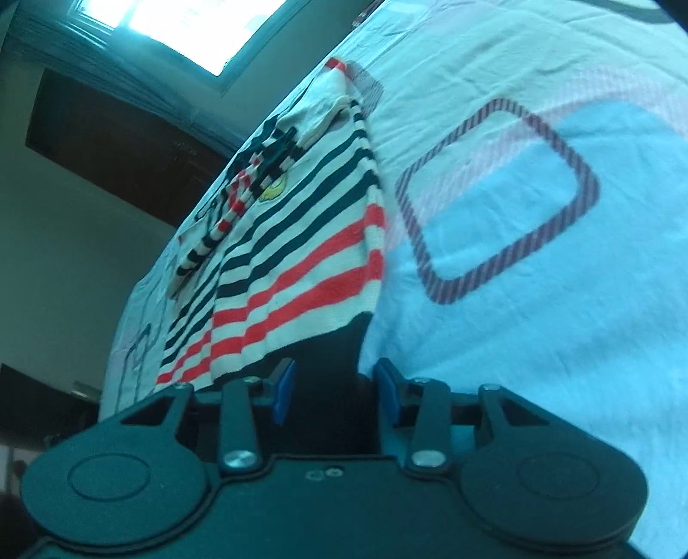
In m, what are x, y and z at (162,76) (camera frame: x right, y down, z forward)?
(-1.099, -1.367, 1.441)

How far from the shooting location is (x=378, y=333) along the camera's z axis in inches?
6.34

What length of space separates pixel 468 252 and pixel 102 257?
7.974 ft

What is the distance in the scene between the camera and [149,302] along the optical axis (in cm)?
79.1

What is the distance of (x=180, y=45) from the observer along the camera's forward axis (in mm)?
1405

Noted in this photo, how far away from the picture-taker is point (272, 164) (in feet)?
1.198

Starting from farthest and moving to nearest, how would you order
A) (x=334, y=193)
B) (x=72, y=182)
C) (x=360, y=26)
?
1. (x=72, y=182)
2. (x=360, y=26)
3. (x=334, y=193)

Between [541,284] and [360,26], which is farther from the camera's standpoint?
[360,26]

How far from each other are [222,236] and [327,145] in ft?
0.698

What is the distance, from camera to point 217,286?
339 millimetres

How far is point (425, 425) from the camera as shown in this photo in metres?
0.072

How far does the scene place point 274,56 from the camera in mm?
1532

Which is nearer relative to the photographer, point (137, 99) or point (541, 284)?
point (541, 284)

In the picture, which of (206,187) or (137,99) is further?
(206,187)

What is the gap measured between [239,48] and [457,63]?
205.7 centimetres

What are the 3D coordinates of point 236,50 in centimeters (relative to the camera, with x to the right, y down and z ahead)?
(-65.1, -156.7, 155.1)

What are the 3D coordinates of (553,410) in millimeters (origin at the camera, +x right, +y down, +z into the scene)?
(77, 41, 90)

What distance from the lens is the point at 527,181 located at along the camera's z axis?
0.132 metres

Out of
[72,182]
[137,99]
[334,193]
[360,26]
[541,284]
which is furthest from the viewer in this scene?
[72,182]

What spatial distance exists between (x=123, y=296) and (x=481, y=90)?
232.2 cm

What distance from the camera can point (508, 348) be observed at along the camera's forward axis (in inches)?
4.43

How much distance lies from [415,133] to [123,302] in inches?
88.39

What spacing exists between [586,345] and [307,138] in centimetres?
33.6
